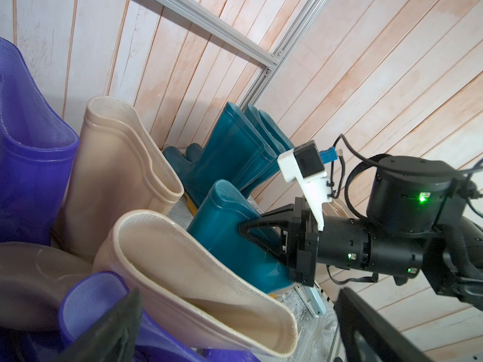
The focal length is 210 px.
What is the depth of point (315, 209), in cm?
22.4
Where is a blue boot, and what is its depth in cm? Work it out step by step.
Location: (224, 210)
Edge pixels: (203, 201), (290, 284)
Size in the image = sqrt((290 - 203)^2 + (284 - 201)^2) = 120 px
Real size: about 14.5 cm
Depth = focal length * real size / size in the image = 210 * 14.5 / 120 = 25.4 cm
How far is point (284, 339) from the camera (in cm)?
18.3
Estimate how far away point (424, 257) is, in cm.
22.2
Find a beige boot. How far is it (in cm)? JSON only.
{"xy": [124, 178], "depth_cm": 26.6}
